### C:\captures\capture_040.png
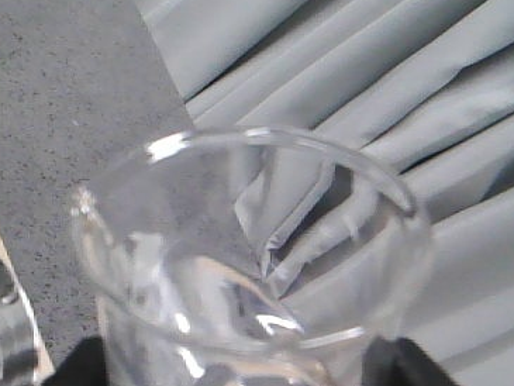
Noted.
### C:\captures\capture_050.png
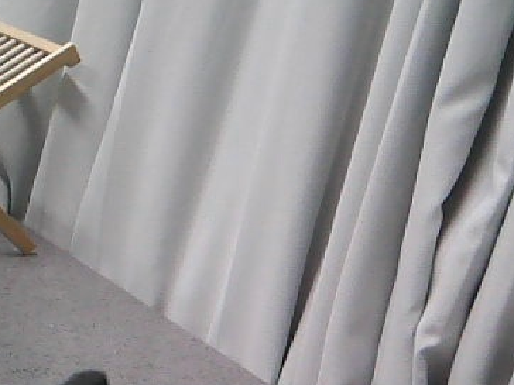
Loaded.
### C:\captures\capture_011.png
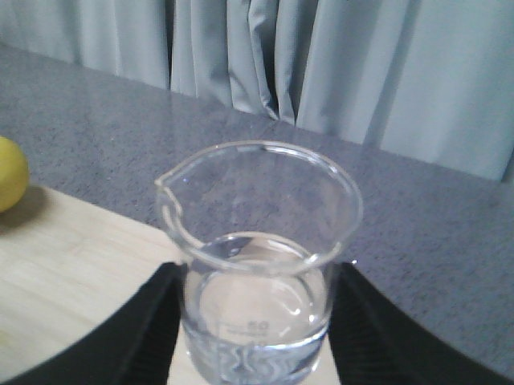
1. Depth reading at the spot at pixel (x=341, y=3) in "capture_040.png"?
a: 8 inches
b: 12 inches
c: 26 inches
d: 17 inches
c
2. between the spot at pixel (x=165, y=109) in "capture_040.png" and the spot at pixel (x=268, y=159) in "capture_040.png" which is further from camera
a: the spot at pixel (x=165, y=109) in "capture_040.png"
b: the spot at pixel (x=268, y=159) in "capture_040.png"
a
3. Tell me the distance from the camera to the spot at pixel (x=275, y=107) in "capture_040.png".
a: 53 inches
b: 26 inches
b
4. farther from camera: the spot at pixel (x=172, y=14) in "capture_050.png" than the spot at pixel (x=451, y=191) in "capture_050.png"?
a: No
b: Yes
b
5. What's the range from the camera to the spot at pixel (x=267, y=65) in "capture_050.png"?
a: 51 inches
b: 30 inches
b
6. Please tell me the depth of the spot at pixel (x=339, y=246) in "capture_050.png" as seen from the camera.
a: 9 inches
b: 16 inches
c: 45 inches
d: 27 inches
d
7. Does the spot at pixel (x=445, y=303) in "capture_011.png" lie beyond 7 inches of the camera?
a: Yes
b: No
a
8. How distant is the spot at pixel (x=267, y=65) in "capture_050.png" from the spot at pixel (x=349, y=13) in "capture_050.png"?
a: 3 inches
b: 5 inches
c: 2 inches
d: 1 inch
b
